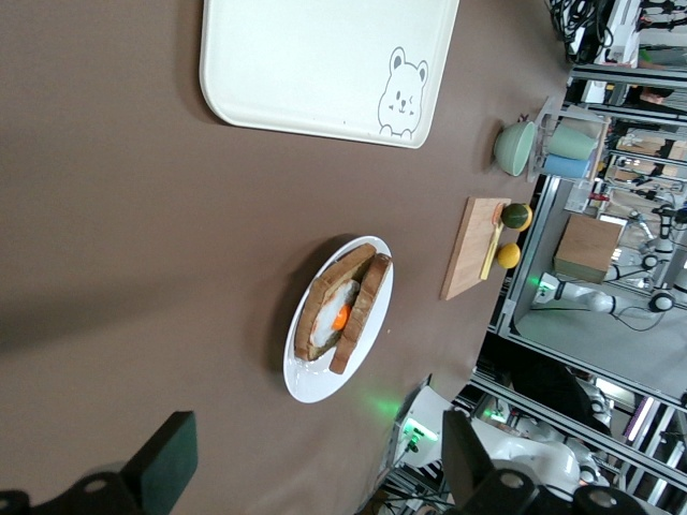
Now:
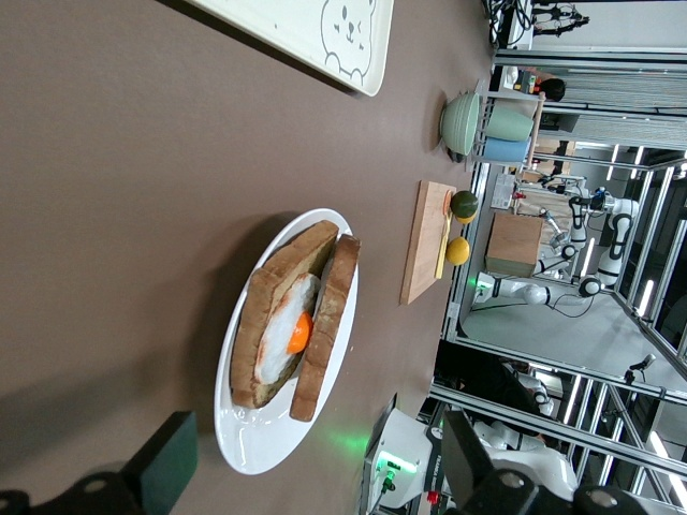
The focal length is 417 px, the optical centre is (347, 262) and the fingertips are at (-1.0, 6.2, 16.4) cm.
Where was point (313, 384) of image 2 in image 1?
[346, 351]
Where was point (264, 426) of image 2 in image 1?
[313, 374]
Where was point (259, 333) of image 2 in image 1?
[314, 315]
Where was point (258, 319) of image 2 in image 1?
[314, 306]
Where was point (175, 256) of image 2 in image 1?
[271, 265]
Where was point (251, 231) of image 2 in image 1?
[318, 248]
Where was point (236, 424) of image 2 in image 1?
[296, 368]
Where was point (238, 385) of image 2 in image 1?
[299, 344]
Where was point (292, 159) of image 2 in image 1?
[350, 199]
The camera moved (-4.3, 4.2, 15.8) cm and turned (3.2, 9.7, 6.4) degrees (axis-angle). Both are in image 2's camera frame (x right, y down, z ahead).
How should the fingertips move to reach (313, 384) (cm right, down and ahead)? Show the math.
In image 1: (346, 351)
Lens distortion: small
Without the rotation = (346, 351) rotated by (-3.2, -9.7, -6.4) degrees = (286, 381)
Parallax in x = 286 - 313 = -27 px
Pixels from centre = 286 - 347 = -61 px
Depth = (focal length * move right - pixels from centre * move ahead) / parallax = (417 * (-4.3) - (-61) * 15.8) / (-27) = (-1793.1 - (-963.8)) / (-27) = -829.3 / (-27) = 30.7 cm
Right of the camera = (x - centre x) * depth / focal length = (313 - 347) * 30.7 / 417 = -2.5 cm
Down from the camera = (y - centre y) * depth / focal length = (384 - 262) * 30.7 / 417 = 9.0 cm
From the fingertips = (right, down, depth) - fingertips = (-2.5, 9.0, 30.7) - (-1.0, 6.2, 16.4) = (-1.5, 2.8, 14.3) cm
Would closing now pinch that exact spot? no
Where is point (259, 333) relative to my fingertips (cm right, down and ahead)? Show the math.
In image 1: (314, 315)
Lens distortion: small
Without the rotation = (314, 315) rotated by (-3.2, -9.7, -6.4) degrees = (249, 348)
Parallax in y = 348 - 333 = 15 px
Pixels from centre = 348 - 262 = 86 px
Depth = (focal length * move down - pixels from centre * move ahead) / parallax = (417 * 4.2 - 86 * 15.8) / 15 = (1751.4 - 1358.8) / 15 = 392.6 / 15 = 26.2 cm
Right of the camera = (x - centre x) * depth / focal length = (259 - 347) * 26.2 / 417 = -5.5 cm
Down from the camera = (y - centre y) * depth / focal length = (333 - 262) * 26.2 / 417 = 4.5 cm
From the fingertips = (right, down, depth) - fingertips = (-5.5, 4.5, 26.2) - (-1.0, 6.2, 16.4) = (-4.5, -1.7, 9.8) cm
Would closing now pinch that exact spot? no
